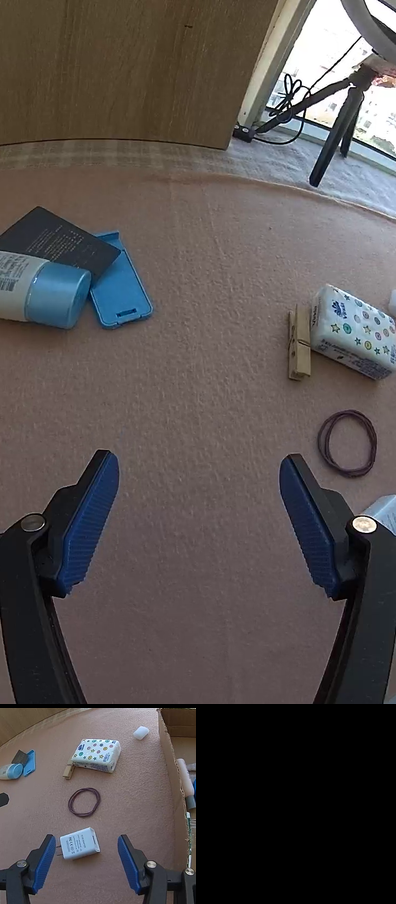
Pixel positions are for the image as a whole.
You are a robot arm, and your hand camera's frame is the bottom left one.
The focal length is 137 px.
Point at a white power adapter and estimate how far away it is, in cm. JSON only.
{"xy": [80, 843], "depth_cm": 16.9}
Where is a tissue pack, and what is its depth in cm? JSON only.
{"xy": [96, 755], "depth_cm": 20.5}
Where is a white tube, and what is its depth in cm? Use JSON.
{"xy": [186, 781], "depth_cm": 14.0}
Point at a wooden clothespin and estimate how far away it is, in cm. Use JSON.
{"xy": [69, 773], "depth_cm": 23.9}
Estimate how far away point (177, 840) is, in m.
0.129
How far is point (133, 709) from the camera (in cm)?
25.7
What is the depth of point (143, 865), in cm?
7.3
